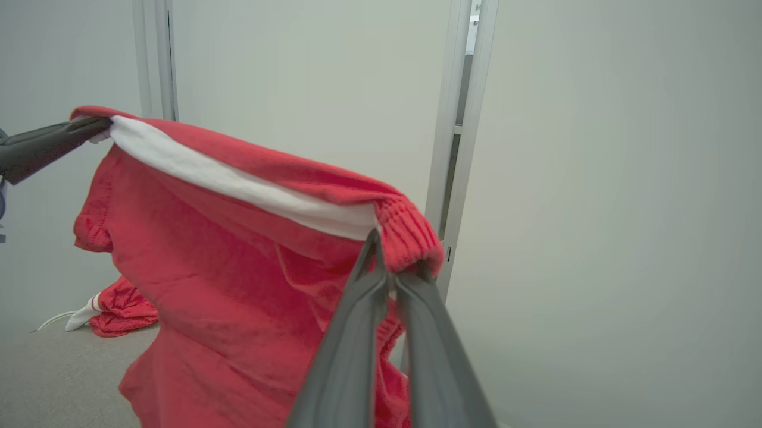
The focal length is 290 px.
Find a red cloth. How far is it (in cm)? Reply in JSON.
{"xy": [131, 314], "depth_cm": 48.7}
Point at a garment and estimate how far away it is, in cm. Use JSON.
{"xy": [234, 295], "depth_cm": 18.5}
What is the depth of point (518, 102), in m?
0.54
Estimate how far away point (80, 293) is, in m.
0.84
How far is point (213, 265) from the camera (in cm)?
19.3
